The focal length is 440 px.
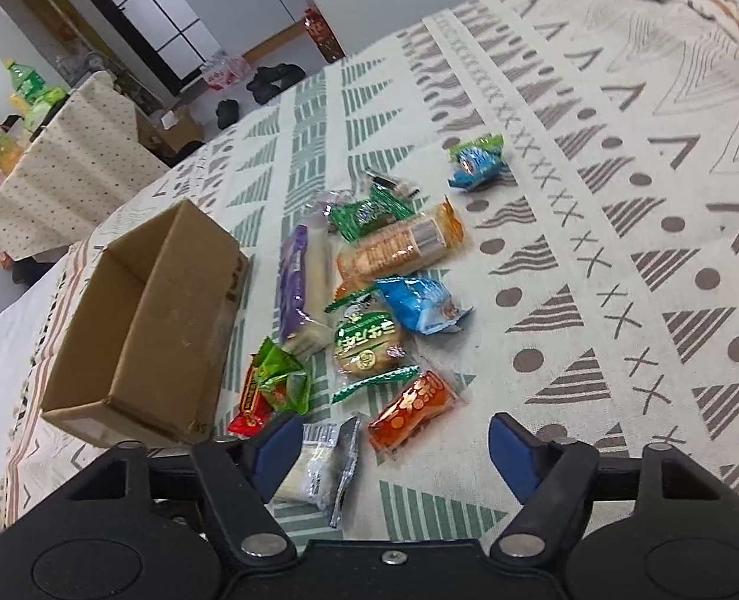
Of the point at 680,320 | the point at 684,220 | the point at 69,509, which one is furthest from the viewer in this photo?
the point at 684,220

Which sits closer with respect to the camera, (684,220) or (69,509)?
(69,509)

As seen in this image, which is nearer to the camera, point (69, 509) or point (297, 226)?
point (69, 509)

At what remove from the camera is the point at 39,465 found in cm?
44.7

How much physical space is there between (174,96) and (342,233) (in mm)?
3388

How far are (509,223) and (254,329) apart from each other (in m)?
0.22

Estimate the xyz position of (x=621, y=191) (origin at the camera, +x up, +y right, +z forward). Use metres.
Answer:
(0.075, 0.169, 0.255)

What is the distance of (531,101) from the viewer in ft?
1.15

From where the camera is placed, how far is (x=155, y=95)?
9.368 feet

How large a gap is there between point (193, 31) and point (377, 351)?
3.31 meters

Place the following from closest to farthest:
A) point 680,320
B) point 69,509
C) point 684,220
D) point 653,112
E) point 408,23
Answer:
point 69,509, point 680,320, point 684,220, point 653,112, point 408,23

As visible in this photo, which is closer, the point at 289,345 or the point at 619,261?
the point at 619,261

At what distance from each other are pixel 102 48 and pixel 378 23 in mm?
2441

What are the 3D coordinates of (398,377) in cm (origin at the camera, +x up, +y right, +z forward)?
(-4.6, 1.7, 25.8)

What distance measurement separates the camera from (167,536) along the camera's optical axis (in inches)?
2.12

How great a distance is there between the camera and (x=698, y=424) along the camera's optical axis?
0.546ft

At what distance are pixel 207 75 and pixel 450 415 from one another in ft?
8.83

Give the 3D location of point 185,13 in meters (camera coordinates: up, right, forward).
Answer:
(2.048, -1.347, 2.448)

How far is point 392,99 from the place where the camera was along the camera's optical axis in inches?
18.30

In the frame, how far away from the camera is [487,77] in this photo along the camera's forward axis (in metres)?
0.40

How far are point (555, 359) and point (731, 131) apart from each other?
222 millimetres

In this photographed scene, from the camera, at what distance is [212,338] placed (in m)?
0.34

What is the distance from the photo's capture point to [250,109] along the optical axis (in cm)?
190.5
